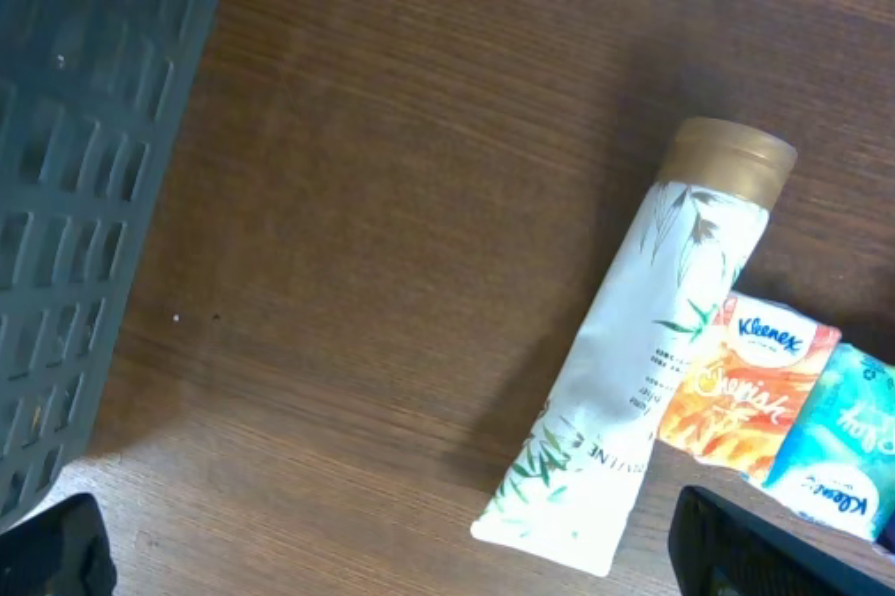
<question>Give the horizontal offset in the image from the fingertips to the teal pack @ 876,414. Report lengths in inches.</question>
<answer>To be in line with the teal pack @ 876,414, the fingertips should slide 8.2 inches to the right.</answer>
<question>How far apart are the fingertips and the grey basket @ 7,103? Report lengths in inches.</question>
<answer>Straight-line range from the fingertips to the grey basket @ 7,103: 6.3 inches.</answer>
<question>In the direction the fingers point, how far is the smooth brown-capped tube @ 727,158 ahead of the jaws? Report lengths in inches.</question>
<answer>Only counting the approach direction, the smooth brown-capped tube @ 727,158 is forward of the fingertip plane by 6.5 inches.</answer>
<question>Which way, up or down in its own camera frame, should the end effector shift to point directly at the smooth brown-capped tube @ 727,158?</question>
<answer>In the wrist camera frame, the gripper points at the smooth brown-capped tube @ 727,158 by going up.</answer>
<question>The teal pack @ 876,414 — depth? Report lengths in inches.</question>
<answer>The teal pack @ 876,414 appears at a camera distance of 9.6 inches.</answer>
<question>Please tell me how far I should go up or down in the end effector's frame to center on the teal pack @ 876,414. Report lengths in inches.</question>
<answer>The TCP, moving up or down in the end effector's frame to center on the teal pack @ 876,414, needs to go 2.8 inches down.</answer>
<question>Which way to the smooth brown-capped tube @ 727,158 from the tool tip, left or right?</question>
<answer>Measured against the claw, the smooth brown-capped tube @ 727,158 lies right.</answer>
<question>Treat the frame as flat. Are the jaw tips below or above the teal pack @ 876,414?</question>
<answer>In the frame, the jaw tips are below the teal pack @ 876,414.</answer>
